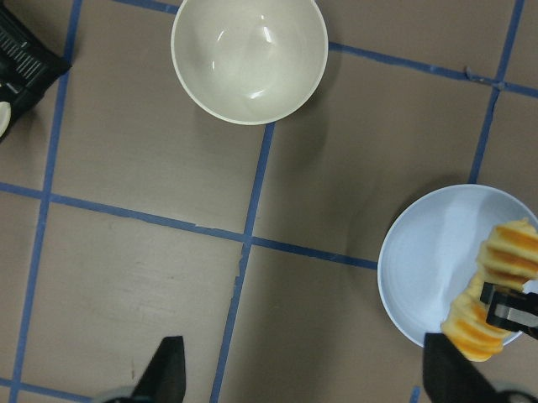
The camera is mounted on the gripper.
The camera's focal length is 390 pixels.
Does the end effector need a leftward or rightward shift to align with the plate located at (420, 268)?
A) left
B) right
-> B
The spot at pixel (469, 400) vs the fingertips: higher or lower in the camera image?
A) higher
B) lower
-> B
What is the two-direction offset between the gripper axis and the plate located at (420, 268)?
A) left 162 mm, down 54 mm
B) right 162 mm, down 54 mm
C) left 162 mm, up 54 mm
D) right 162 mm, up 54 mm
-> B
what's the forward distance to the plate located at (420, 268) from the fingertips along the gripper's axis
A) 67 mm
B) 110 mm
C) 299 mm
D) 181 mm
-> C
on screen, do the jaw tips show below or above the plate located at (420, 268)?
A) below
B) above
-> A
